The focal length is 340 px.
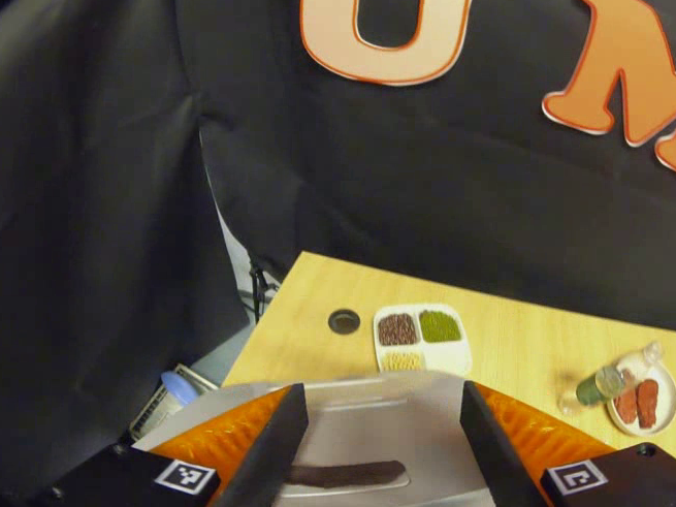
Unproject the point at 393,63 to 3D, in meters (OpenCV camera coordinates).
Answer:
(0.080, -0.359, 0.458)

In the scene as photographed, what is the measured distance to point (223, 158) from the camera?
83.1 centimetres

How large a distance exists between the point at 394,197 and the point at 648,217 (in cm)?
50.7

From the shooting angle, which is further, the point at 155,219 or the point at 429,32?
the point at 155,219

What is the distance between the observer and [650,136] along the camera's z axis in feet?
0.99

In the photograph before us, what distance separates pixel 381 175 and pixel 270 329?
39.8cm

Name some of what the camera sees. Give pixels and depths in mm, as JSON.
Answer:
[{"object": "small bottle", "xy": [599, 386], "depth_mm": 311}]

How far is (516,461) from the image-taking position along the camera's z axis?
7.0cm

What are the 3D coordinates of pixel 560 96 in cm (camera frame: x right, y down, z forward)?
(32.1, -27.3, 35.6)

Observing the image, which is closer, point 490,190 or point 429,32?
point 429,32

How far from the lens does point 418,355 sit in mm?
496

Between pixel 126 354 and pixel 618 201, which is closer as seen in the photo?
pixel 618 201

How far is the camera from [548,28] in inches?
11.45

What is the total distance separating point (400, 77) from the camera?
0.47 m

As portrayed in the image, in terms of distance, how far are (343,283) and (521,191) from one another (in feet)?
1.28

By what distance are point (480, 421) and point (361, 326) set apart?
0.47 metres

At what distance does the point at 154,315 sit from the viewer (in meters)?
0.83

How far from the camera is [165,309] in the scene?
872mm
